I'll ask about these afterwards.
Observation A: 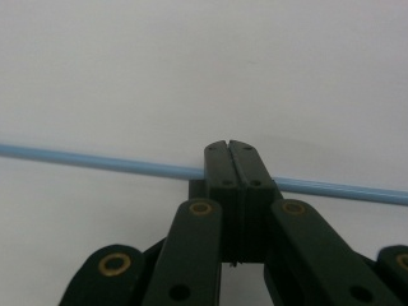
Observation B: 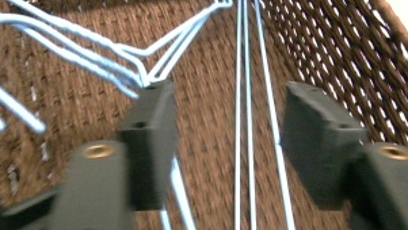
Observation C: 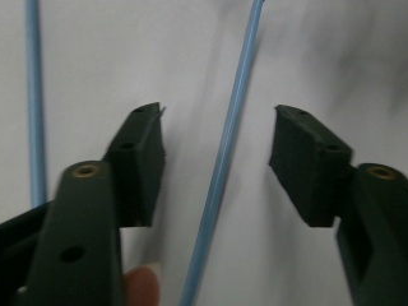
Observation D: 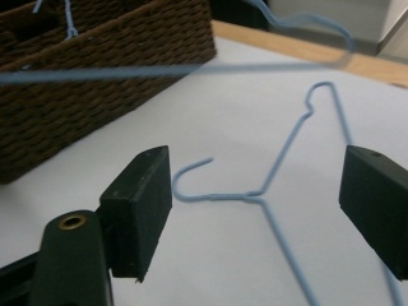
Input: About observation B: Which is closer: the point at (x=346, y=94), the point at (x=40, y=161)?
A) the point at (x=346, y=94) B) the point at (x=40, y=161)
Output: B) the point at (x=40, y=161)
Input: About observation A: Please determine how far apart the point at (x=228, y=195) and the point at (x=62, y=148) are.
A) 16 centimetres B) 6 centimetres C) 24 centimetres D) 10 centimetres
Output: D) 10 centimetres
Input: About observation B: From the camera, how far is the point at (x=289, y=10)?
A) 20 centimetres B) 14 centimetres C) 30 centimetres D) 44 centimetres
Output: C) 30 centimetres
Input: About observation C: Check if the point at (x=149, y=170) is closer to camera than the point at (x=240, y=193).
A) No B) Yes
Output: B) Yes
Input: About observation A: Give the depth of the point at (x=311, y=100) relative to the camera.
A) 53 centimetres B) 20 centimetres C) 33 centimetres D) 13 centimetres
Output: D) 13 centimetres
